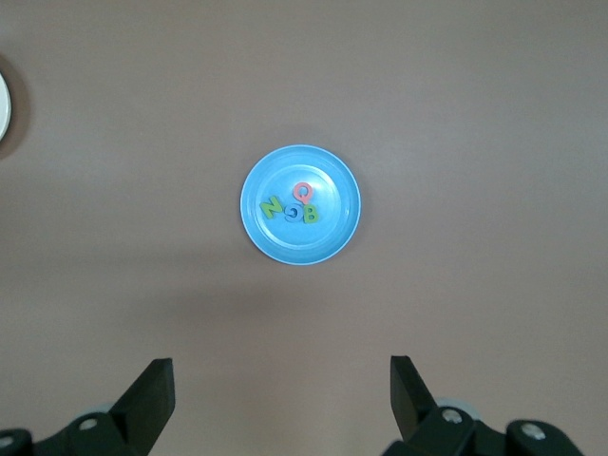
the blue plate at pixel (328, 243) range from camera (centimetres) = 62.1
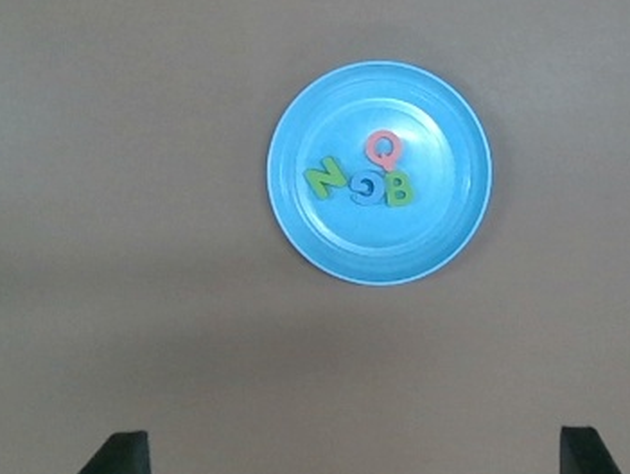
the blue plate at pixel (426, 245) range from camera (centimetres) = 62.1
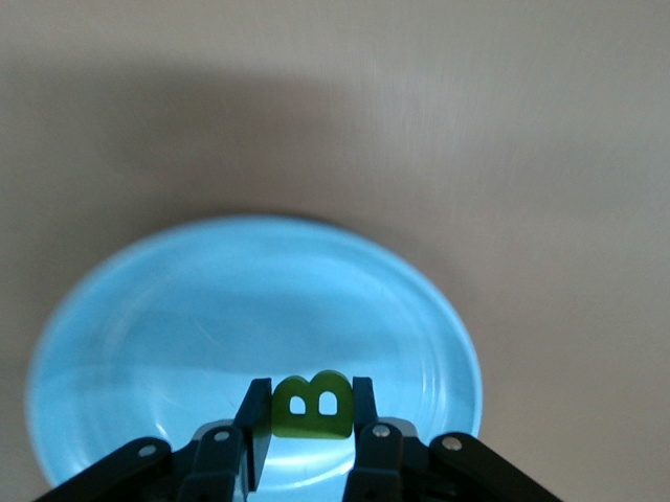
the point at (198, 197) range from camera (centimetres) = 16.5
